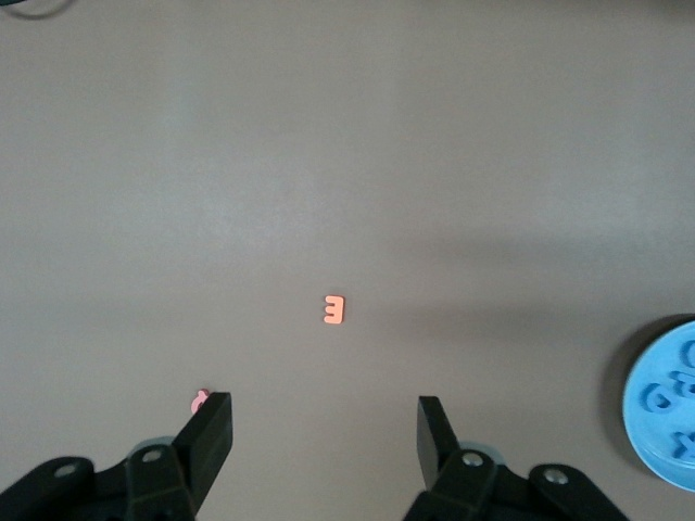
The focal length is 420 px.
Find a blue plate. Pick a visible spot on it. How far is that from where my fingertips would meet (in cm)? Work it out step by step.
Where the fingertips would meet: at (324, 424), depth ~ 16.4 cm
Blue plate: at (659, 388), depth ~ 46.8 cm
Ahead = object depth - fingertip depth = 46.8 - 16.4 = 30.4 cm
Right of the fingertips ~ 35.7 cm
Down from the fingertips ~ 7.6 cm
Total distance = sqrt(ahead**2 + right**2 + down**2) = sqrt(30.4**2 + 35.7**2 + 7.6**2) = 47.5 cm
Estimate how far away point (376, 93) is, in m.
0.470
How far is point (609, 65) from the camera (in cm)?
45.4
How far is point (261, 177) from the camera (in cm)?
48.6
